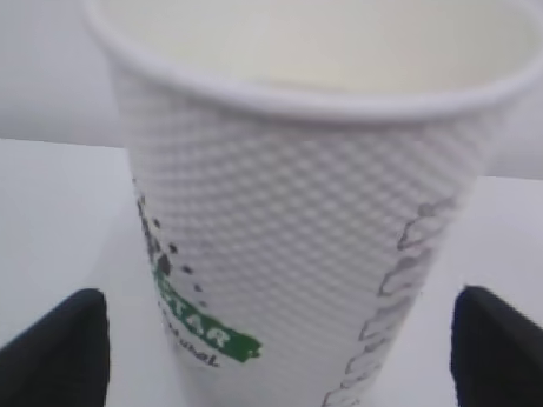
(1) Is the spot at 205,259 or the spot at 536,92 the nearer one? Tell me briefly.
Solution: The spot at 205,259.
